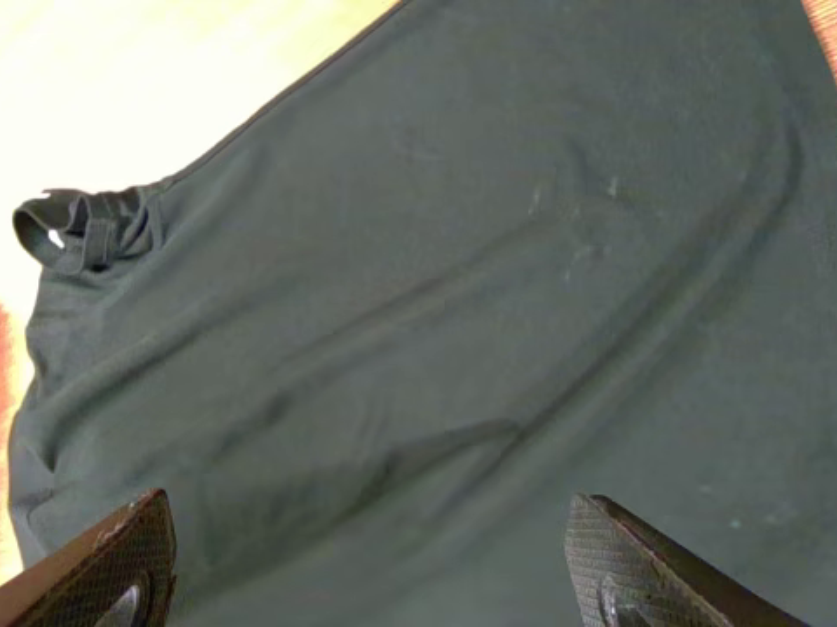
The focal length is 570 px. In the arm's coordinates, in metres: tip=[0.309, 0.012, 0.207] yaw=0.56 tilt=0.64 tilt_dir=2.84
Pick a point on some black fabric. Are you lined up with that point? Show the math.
Black fabric: at (490, 295)
Spot straight below the gripper: (570, 394)
Gap right in the picture ≈ -0.043 m
Gap up in the picture ≈ 0.053 m
Picture right, in the arm's axes = (cos(yaw), sin(yaw)) = (cos(0.56), sin(0.56)) = (0.847, 0.531)
Picture up, in the arm's axes = (-sin(yaw), cos(yaw)) = (-0.531, 0.847)
Move = gap right * picture right + gap up * picture up = -0.043 * (0.847, 0.531) + 0.053 * (-0.531, 0.847) = (-0.065, 0.022) m
Goal = tip + move = (0.309, 0.012) + (-0.065, 0.022) = (0.244, 0.034) m
Distance to move = sqrt((-0.065)^2 + 0.022^2) = 0.069 m
Lined up (within 0.02 m)? 0.069 >= 0.02, so no
